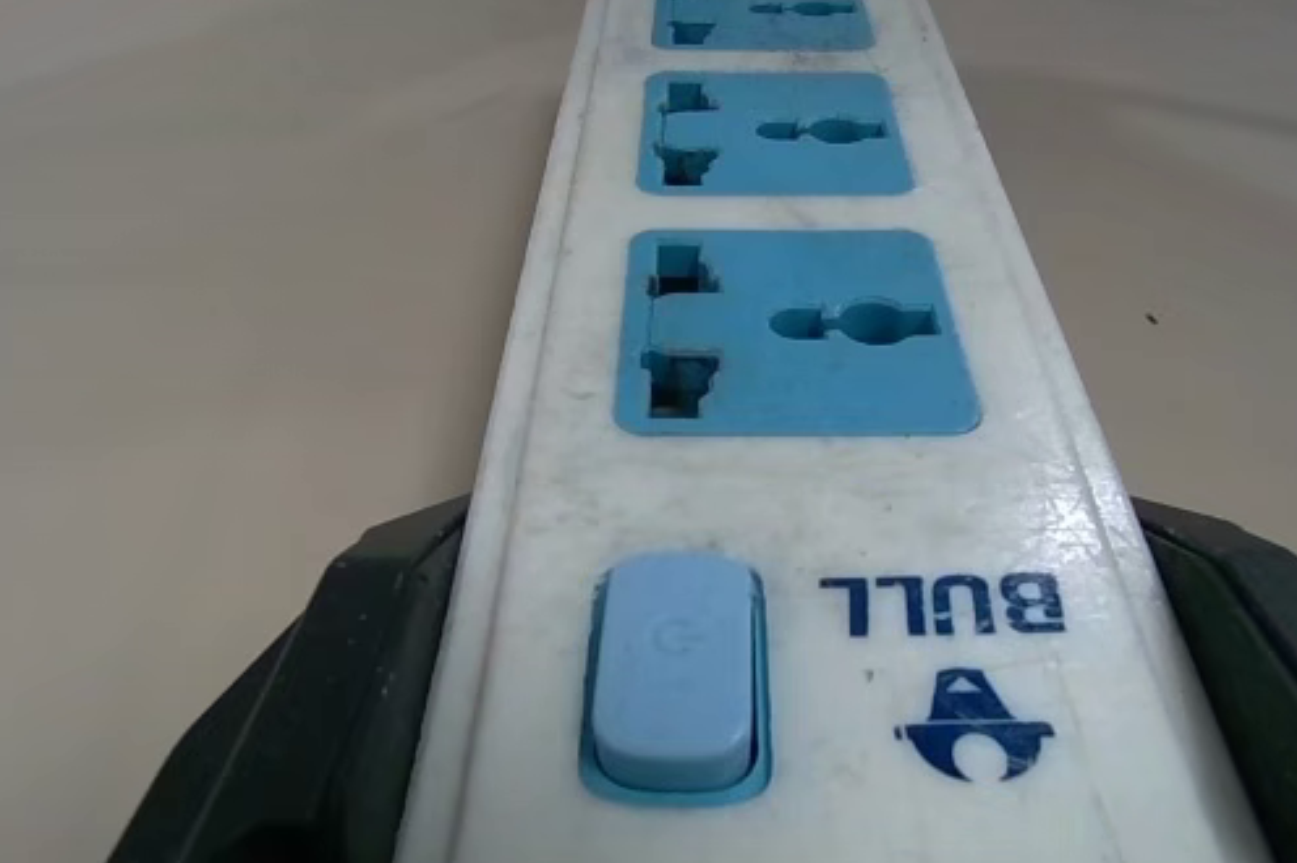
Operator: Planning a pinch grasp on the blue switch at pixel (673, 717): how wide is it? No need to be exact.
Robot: 1 centimetre
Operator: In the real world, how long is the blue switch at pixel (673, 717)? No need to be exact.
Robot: 2 centimetres
